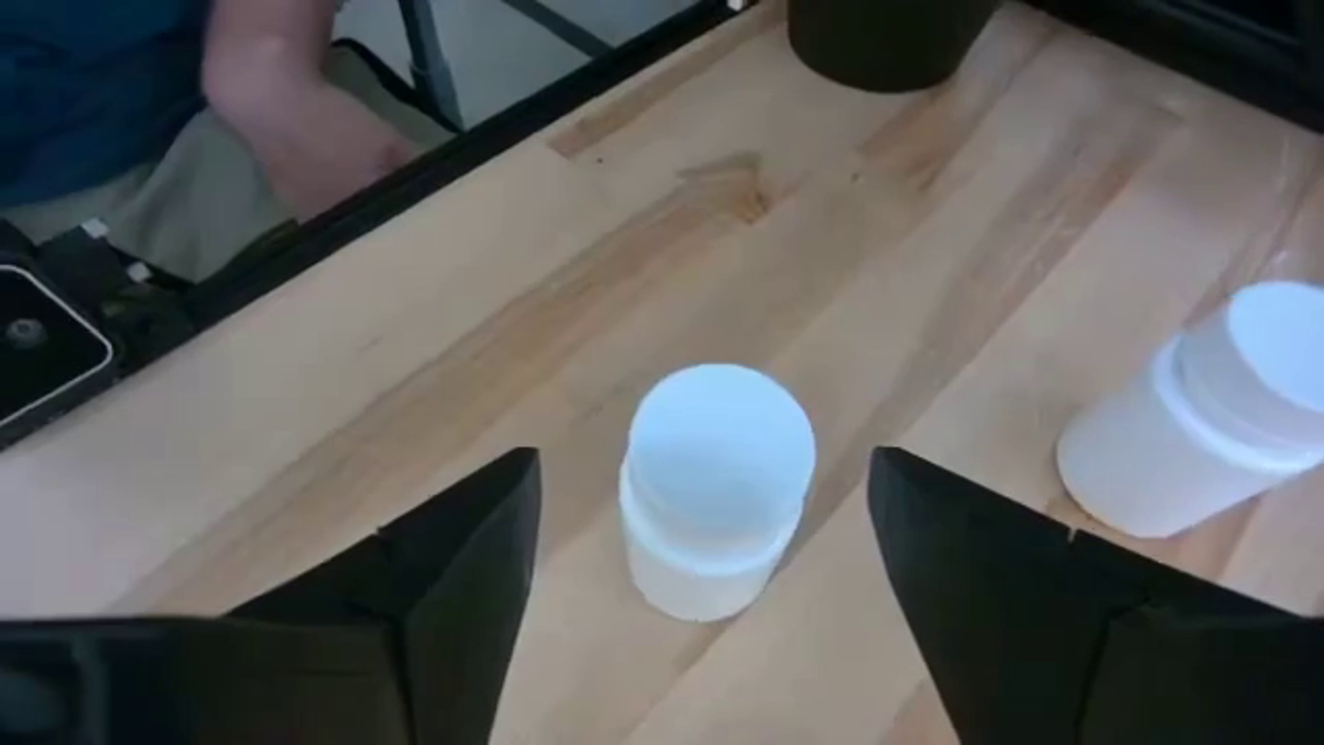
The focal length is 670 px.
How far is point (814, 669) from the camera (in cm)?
17.0
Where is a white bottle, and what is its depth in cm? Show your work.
Position in the image: (1207, 433)
Edge pixels: (1165, 348), (1266, 487)
Size in the image = √((1266 − 1165)² + (487 − 348)²) = 172 px
Physical size ≈ 3.8 cm
Distance = focal length × physical size ÷ size in the image = 670 × 3.8 ÷ 172 = 14.8 cm
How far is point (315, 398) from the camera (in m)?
0.211
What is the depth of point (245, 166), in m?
0.461
